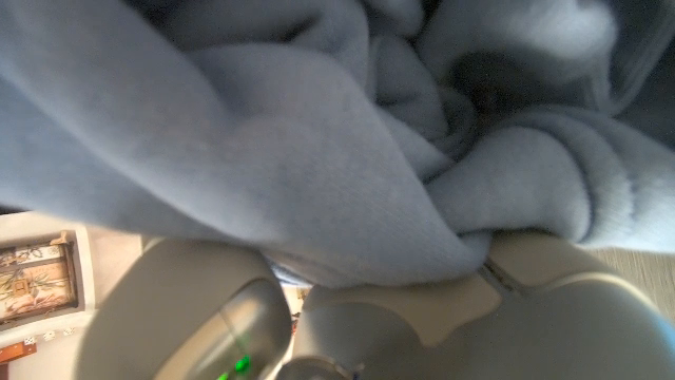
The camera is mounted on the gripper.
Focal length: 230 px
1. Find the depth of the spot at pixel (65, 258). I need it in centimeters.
42.8 cm.
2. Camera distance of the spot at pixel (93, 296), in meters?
That's 0.433 m.
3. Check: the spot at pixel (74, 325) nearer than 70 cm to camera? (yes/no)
Yes
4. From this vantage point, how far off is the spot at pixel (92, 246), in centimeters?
Around 43.6 cm.
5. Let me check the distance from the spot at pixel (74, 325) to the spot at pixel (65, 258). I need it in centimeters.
approx 11.4 cm
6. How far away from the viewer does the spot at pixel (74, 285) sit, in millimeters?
Depth: 431 mm.
